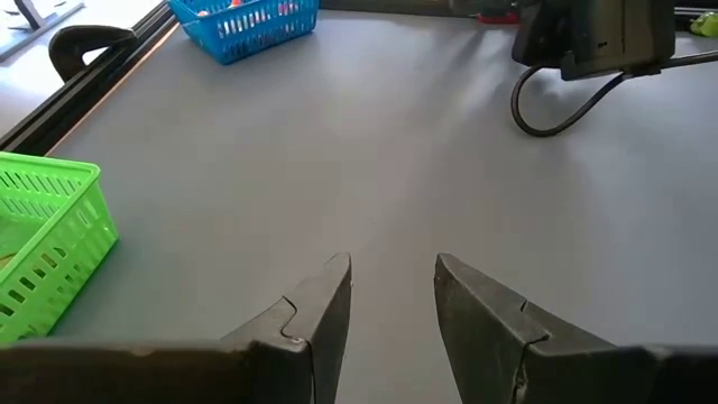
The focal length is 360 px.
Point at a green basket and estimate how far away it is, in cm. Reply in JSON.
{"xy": [58, 231], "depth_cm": 19.1}
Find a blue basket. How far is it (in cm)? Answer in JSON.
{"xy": [245, 28], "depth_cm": 37.6}
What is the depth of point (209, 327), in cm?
20.9
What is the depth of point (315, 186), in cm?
27.8
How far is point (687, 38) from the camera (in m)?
0.423
